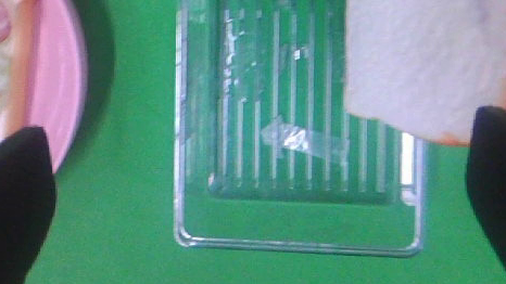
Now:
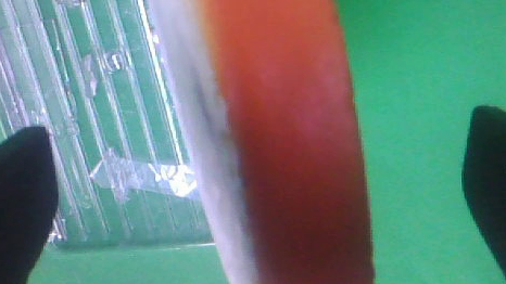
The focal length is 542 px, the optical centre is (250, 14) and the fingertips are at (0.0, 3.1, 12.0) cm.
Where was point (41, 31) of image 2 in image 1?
[258, 24]
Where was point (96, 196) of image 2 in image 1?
[258, 151]
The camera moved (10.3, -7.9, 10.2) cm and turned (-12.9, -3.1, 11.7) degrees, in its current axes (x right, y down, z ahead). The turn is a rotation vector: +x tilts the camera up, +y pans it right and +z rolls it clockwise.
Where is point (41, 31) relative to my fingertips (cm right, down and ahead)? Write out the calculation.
Same point in image 1: (258, 24)
Lens distortion: small
Without the rotation = (258, 24) rotated by (12.9, 3.1, -11.7) degrees = (277, -104)
Parallax in x = 277 − 41 = 236 px
Pixels from centre = 277 − 250 = 27 px
Depth = (focal length × move right − pixels from centre × move ahead) / parallax = (542 × 10.3 − 27 × 10.2) / 236 = (5582.6 − 275.4) / 236 = 5307.2 / 236 = 22.5 cm
Right of the camera = (x − centre x) × depth / focal length = (41 − 250) × 22.5 / 542 = -8.7 cm
Down from the camera = (y − centre y) × depth / focal length = (31 − 14) × 22.5 / 542 = 0.7 cm
From the fingertips = (right, down, depth) − fingertips = (-8.7, 0.7, 22.5) − (0.0, 3.1, 12.0) = (-8.7, -2.4, 10.5) cm
Between the fingers? no
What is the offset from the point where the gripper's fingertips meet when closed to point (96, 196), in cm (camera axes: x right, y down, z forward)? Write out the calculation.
Same point in image 1: (258, 151)
Lens distortion: small
Without the rotation = (258, 151) rotated by (12.9, 3.1, -11.7) degrees = (301, 20)
Parallax in x = 301 − 96 = 205 px
Pixels from centre = 301 − 250 = 51 px
Depth = (focal length × move right − pixels from centre × move ahead) / parallax = (542 × 10.3 − 51 × 10.2) / 205 = (5582.6 − 520.2) / 205 = 5062.4 / 205 = 24.7 cm
Right of the camera = (x − centre x) × depth / focal length = (96 − 250) × 24.7 / 542 = -7.0 cm
Down from the camera = (y − centre y) × depth / focal length = (196 − 14) × 24.7 / 542 = 8.3 cm
From the fingertips = (right, down, depth) − fingertips = (-7.0, 8.3, 24.7) − (0.0, 3.1, 12.0) = (-7.0, 5.2, 12.7) cm
Between the fingers? no
